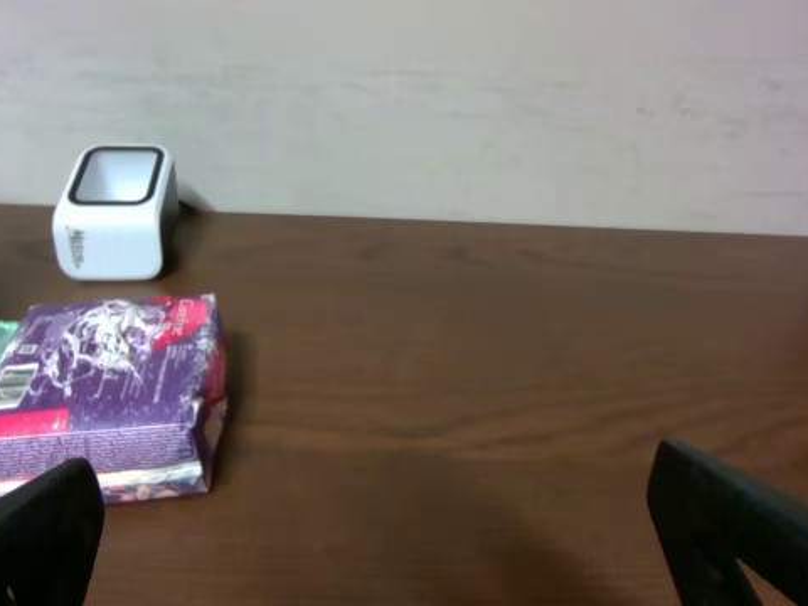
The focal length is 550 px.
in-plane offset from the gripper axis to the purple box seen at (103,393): 12.9 cm left, 8.2 cm down.
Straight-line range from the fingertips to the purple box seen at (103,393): 21.6 cm.
